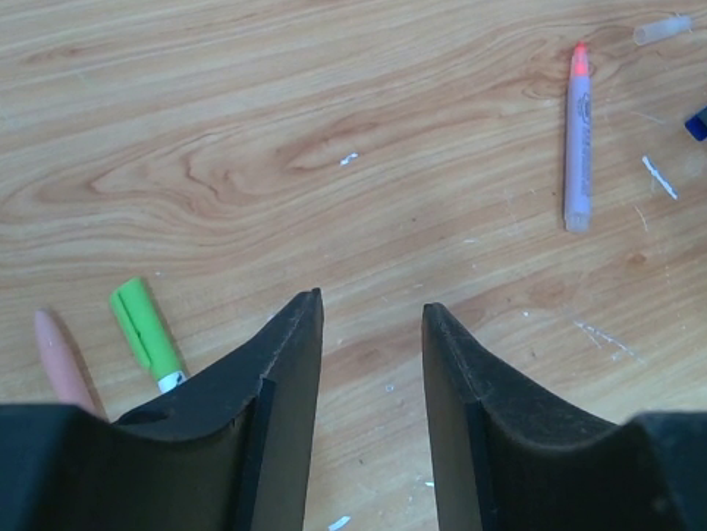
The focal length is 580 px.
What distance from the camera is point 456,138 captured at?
0.271 meters

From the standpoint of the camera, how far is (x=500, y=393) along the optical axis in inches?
3.36

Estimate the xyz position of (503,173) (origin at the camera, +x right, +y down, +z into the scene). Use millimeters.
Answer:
(72, -44, 269)

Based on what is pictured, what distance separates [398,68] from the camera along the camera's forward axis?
0.278 metres

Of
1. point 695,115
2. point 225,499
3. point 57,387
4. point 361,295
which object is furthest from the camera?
point 695,115

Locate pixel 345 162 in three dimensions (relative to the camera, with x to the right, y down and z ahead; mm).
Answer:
(-4, -47, 261)

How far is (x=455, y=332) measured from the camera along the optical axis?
117 millimetres

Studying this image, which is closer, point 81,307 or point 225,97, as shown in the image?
point 81,307

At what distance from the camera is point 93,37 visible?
26.4 centimetres

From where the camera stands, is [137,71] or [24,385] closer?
[24,385]

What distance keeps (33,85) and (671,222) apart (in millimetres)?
304

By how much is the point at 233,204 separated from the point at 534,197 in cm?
13.9

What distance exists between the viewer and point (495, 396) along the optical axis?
8.5 centimetres

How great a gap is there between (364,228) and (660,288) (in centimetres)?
14.1

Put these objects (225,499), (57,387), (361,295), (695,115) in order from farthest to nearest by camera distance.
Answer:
(695,115), (361,295), (57,387), (225,499)

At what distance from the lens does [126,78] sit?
260mm

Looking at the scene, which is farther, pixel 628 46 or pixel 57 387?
pixel 628 46

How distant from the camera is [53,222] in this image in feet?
0.783

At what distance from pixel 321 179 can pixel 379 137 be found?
0.115 feet

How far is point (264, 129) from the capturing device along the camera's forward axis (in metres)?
0.261

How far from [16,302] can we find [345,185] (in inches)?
5.57

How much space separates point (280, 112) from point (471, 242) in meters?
0.106

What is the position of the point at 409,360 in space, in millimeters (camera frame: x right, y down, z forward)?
(24, 39, 240)
